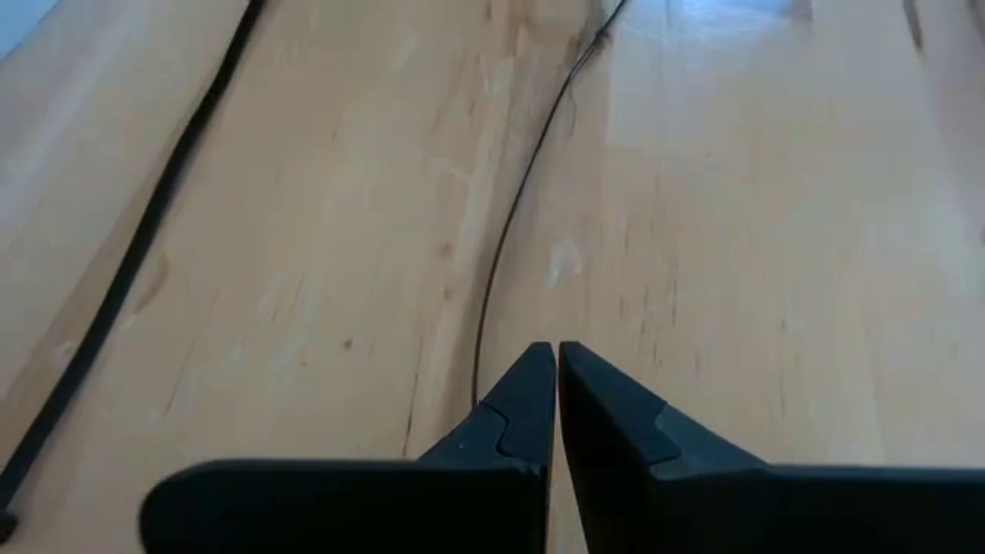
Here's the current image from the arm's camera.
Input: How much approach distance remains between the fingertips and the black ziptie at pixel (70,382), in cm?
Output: 1.9 cm
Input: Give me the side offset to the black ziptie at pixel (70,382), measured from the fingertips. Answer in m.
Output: Left 0.126 m
